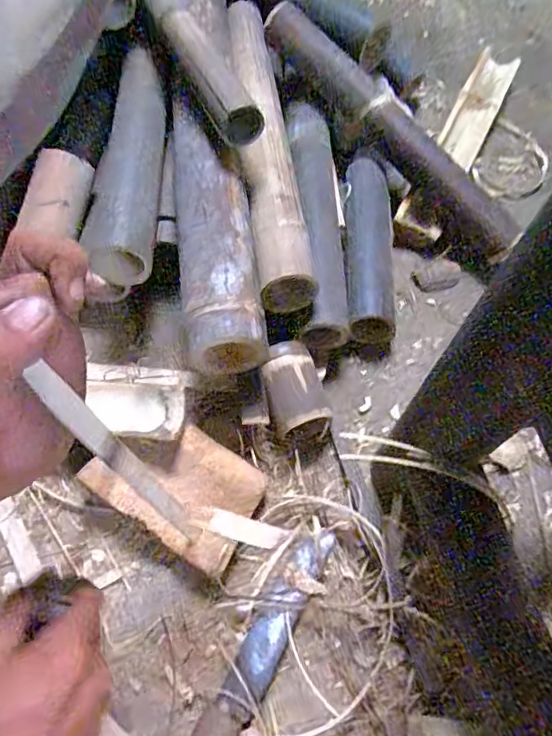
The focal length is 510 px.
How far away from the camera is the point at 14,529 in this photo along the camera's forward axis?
1.718 feet

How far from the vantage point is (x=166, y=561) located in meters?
0.525

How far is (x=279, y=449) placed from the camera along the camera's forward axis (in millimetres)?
582

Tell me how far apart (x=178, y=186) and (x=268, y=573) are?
45.7 centimetres

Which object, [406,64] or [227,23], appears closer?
[227,23]

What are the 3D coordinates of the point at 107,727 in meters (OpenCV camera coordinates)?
(-0.149, 0.318, 0.450)

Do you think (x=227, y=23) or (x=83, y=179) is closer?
(x=83, y=179)

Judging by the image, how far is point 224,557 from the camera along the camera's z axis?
1.646ft

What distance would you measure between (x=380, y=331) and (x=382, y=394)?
7.6 centimetres

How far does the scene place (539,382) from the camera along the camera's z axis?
373 millimetres

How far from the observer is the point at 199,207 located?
0.597 m

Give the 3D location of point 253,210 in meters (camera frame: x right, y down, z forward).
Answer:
(-0.028, -0.186, 0.599)

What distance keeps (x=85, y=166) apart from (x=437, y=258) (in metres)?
0.472

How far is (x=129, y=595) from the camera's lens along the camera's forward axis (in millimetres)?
504

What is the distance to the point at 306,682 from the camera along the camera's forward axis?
0.483m

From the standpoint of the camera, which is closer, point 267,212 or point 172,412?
point 172,412

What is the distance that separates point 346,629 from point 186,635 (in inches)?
6.06

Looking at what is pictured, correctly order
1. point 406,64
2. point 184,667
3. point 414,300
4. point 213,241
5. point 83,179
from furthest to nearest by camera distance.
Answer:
point 406,64, point 414,300, point 83,179, point 213,241, point 184,667

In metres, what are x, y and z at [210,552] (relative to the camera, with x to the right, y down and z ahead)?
(-0.065, 0.180, 0.500)

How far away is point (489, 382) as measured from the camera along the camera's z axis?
0.387m

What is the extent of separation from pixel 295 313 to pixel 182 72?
1.134 feet

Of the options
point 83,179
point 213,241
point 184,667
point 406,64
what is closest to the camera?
point 184,667

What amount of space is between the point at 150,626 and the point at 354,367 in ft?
1.195
